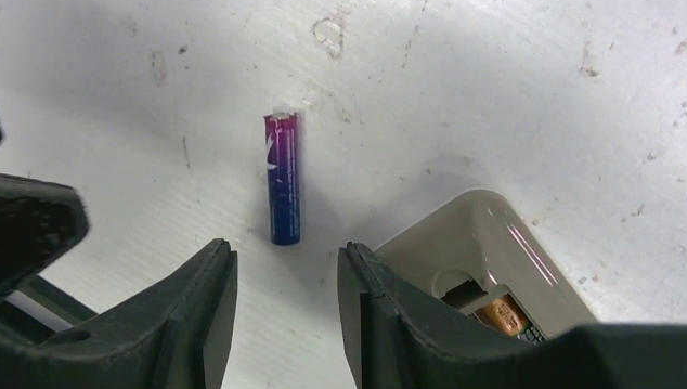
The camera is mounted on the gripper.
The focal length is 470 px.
If I'm looking through this camera, how far away is pixel (x=585, y=267), in cm? Tell me briefly. Roughly 15.4 cm from the viewpoint.
If I'm looking through this camera, how far away is pixel (x=299, y=48), in cm? Answer in a sentence. The camera is 14.4 cm from pixel (x=299, y=48).
What depth does the camera see pixel (x=603, y=140) at, in cm? Tell me briefly. About 14.1 cm.
I'd like the distance from the camera to pixel (x=283, y=115). Measure in cm. Tell me briefly. Around 15.1 cm.
